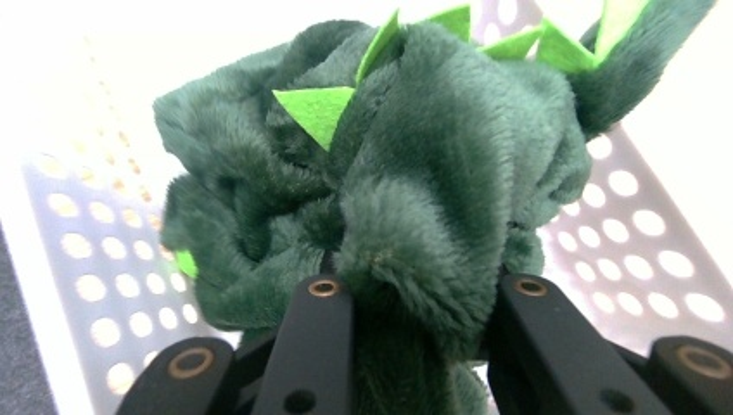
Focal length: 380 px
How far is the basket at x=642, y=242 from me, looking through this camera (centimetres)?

Estimated at 12.0 cm.

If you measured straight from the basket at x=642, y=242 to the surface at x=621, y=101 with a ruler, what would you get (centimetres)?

Roughly 5.9 cm in a straight line.

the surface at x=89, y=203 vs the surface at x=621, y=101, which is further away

It's the surface at x=89, y=203.

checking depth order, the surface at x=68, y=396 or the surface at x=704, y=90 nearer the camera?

The surface at x=68, y=396 is nearer.

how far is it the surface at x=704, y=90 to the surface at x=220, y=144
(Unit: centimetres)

Estimated: 23.4 cm.

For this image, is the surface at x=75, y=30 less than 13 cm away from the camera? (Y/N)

N

